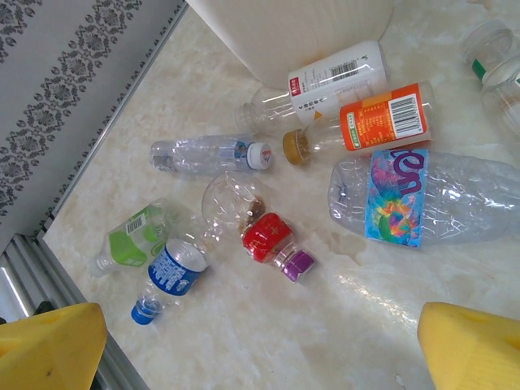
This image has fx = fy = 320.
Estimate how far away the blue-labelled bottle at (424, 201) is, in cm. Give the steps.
True span ≈ 8.5 cm
Edge pixels: (424, 149), (424, 244)
Span in pixels = 244 - 149 = 95 px
Distance = focal length * true span / span in pixels = 320 * 8.5 / 95 = 28.6 cm
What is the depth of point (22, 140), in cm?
60.8
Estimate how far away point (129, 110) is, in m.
0.613
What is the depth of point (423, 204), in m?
0.273
